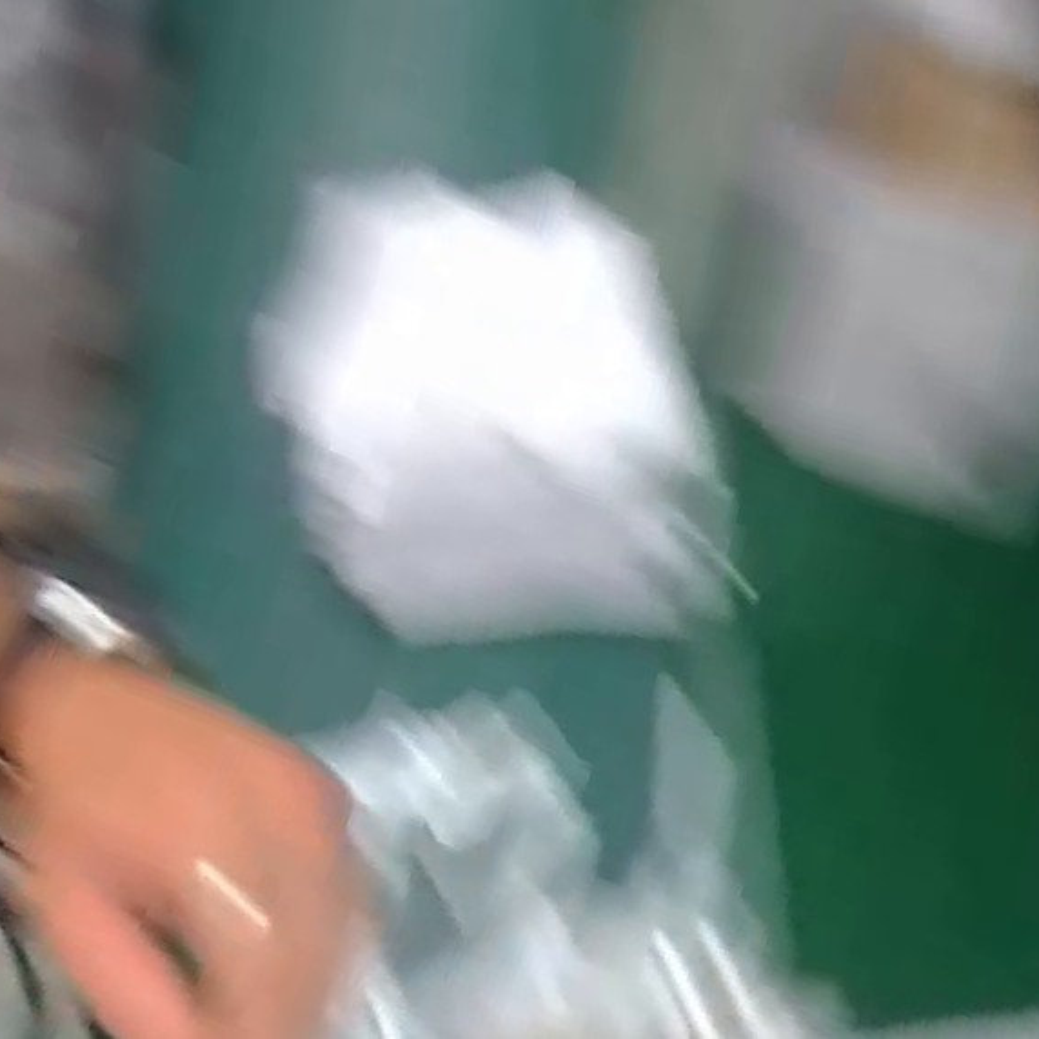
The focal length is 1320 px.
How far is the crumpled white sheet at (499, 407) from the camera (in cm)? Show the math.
Opposite edges: (260, 404), (703, 404)
Physical span ≈ 25.9 cm
Apparent span = 703 − 260 = 443 px
Distance = focal length × physical span ÷ apparent span = 1320 × 25.9 ÷ 443 = 77.2 cm
